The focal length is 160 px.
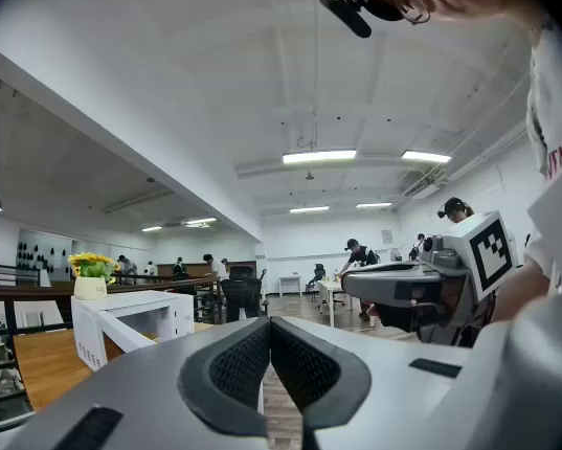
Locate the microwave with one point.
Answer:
(131, 317)

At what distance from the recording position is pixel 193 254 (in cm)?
509.2

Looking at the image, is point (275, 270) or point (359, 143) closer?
point (359, 143)

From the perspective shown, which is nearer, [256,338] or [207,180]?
[256,338]

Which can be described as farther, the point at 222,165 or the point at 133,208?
the point at 133,208

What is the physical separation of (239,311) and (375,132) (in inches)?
157.19

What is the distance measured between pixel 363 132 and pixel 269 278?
17.109 feet

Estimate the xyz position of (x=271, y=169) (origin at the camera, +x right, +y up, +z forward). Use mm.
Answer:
(-204, 1277, 3518)

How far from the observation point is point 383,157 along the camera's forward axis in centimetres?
341.7

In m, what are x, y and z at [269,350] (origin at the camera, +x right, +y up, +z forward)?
(-0.007, -0.085, 0.089)

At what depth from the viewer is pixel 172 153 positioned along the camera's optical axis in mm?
1498

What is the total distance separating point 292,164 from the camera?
11.473 ft

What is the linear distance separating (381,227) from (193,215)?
7.291 m

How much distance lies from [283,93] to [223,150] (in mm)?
1521

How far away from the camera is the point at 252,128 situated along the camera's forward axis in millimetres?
2593

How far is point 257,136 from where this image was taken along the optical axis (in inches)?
109.98

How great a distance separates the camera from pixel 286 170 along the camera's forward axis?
3515mm

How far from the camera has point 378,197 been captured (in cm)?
526.1
